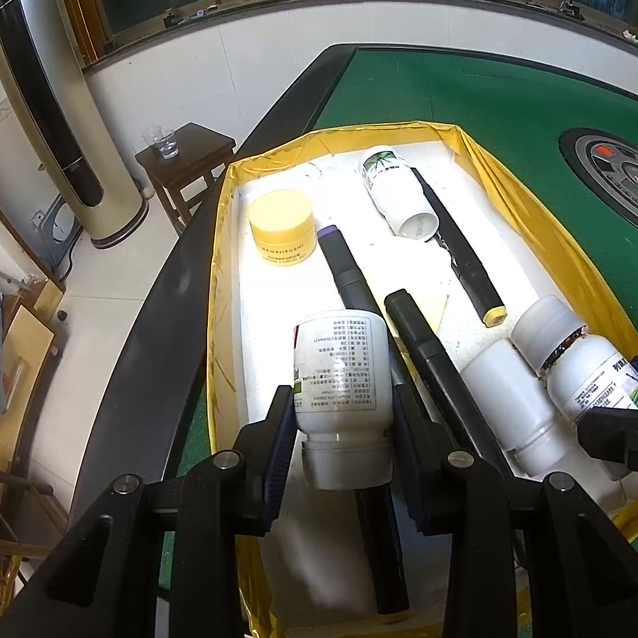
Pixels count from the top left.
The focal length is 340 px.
Would sliding the white printed-label bottle at (342, 365) leftward in the image start closing the horizontal gap to the plain white bottle at (509, 391)?
Answer: no
Does a rightward nudge carry the plain white bottle at (509, 391) away from the centre or toward the centre of the image?
Answer: away from the centre
